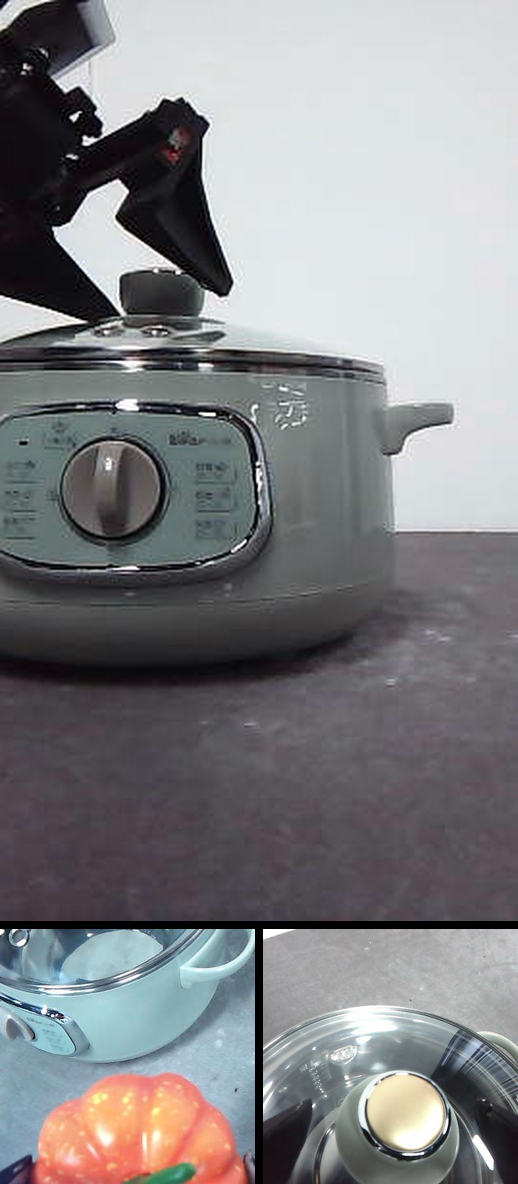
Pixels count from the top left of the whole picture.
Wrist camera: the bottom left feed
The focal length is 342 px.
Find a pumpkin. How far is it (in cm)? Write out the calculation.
Location: (140, 1176)
Endpoints: (31, 1177), (246, 1177)
Apparent span = 246 - 31 = 215 px
Real span ~ 6.6 cm
Depth = focal length * real span / apparent span = 342 * 6.6 / 215 = 10.5 cm
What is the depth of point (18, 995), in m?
0.271
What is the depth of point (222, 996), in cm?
39.0
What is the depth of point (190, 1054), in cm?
37.2
